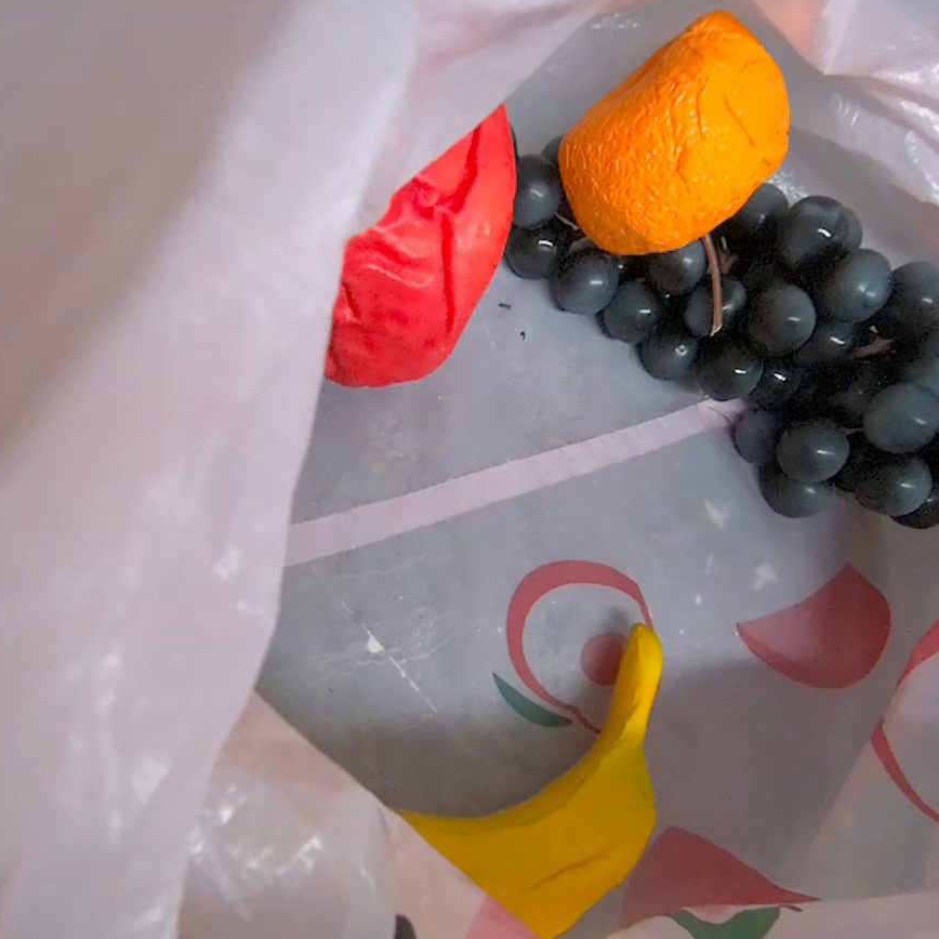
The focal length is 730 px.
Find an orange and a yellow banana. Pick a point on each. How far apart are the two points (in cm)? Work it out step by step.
Orange: pixel (674, 148), depth: about 17.5 cm
Yellow banana: pixel (552, 851), depth: about 16.3 cm
Difference across the image: about 15.8 cm
Depth difference = 17.5 - 16.3 = 1.2 cm
Total distance = sqrt(difference across the image^2 + depth difference^2) = sqrt(15.8^2 + 1.2^2) = 15.8 cm
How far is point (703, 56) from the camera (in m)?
0.169
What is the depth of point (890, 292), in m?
0.198
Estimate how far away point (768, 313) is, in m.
0.207
